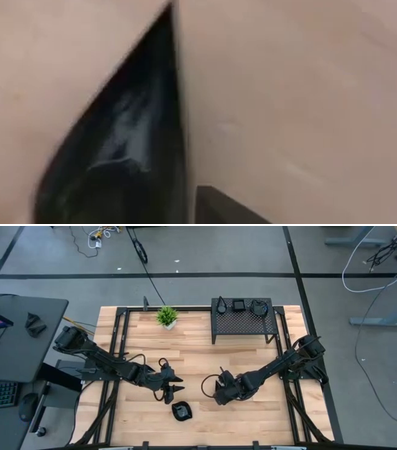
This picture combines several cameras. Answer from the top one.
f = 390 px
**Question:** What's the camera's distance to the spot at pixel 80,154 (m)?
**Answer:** The depth is 0.119 metres.

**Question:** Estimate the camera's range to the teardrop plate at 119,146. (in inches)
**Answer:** Close to 4.6 inches.

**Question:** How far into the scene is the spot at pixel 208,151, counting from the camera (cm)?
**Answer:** The spot at pixel 208,151 sits about 12.7 centimetres away.

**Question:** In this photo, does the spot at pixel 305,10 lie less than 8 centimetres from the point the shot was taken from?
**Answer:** nope

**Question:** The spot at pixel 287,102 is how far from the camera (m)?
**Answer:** I'd say 0.127 metres.

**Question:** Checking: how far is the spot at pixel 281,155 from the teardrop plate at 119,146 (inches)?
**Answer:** Around 2.0 inches.

